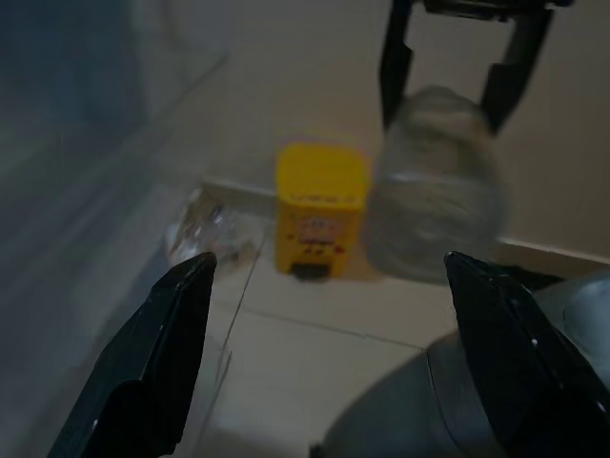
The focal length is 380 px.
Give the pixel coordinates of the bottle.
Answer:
(439, 192)

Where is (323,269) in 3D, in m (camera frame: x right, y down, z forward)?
(0.045, 0.106, 1.025)

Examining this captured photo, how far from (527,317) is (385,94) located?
14.5 centimetres

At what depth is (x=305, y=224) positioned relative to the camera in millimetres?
909

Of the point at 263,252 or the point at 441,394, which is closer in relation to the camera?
the point at 441,394

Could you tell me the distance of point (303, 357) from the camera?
87.7 centimetres

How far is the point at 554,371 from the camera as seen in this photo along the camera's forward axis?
0.068m

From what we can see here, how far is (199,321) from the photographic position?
9.3 centimetres

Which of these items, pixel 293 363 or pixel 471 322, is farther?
pixel 293 363

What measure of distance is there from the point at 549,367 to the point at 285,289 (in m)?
0.948

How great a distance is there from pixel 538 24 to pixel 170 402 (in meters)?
0.209

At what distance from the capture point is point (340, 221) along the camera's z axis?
89.8 cm

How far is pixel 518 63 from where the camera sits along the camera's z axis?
0.594ft

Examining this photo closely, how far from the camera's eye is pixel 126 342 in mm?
72

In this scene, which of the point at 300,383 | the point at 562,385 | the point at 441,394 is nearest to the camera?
the point at 562,385

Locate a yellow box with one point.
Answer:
(322, 205)

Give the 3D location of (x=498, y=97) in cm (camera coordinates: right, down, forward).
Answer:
(10.1, -6.9, 19.8)

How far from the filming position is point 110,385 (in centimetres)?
6.4

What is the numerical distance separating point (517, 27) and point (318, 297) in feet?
2.830
